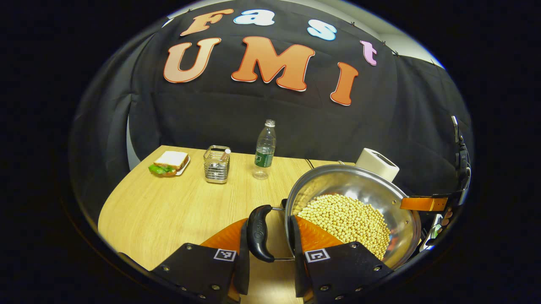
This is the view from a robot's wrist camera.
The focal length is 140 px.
nearer of the surface at 257,234 and the steel pot near 338,181 = surface at 257,234
the wooden table near 168,211 distance from viewpoint (cm) = 24.7
the plate near 181,171 or the surface at 327,155 nearer camera = plate near 181,171
the surface at 292,58/the surface at 307,119 closer to camera = surface at 292,58
range to the surface at 359,133 (cm) = 75.5
depth at the surface at 301,58 (cm) = 49.5
